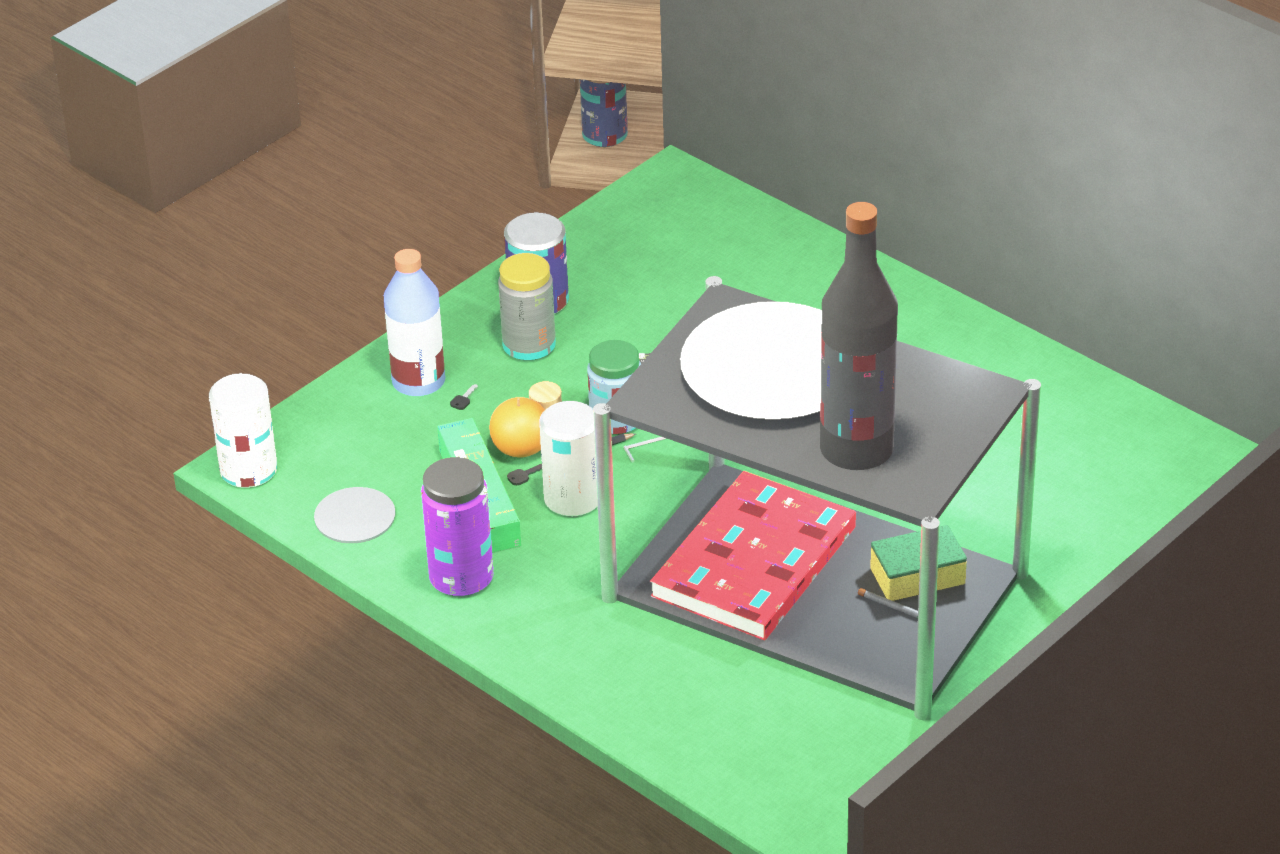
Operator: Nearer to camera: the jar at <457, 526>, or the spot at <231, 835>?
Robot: jar at <457, 526>
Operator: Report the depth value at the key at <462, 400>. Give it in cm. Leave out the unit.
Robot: 391
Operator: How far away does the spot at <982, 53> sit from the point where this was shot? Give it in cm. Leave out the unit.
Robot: 381
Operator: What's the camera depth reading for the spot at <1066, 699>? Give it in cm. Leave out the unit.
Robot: 341
